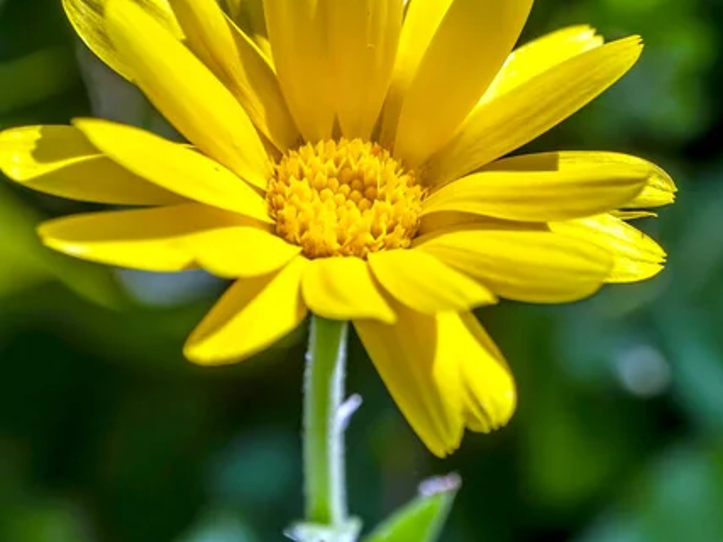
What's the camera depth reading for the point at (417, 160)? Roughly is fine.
About 16 centimeters

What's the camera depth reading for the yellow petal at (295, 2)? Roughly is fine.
About 15 centimeters

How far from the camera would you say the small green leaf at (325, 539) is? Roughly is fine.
About 15 centimeters

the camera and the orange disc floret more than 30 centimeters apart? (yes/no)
No

